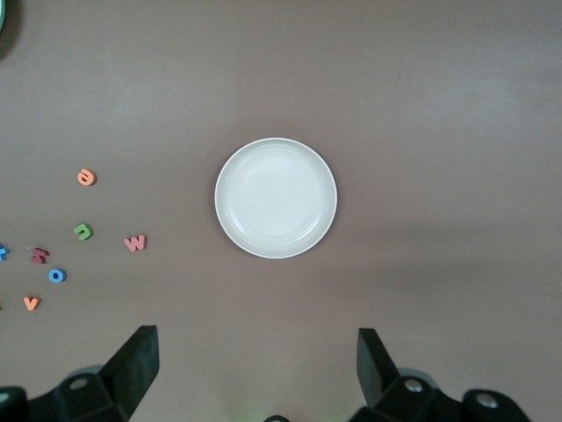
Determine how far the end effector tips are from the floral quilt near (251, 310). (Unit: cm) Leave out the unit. not in the image
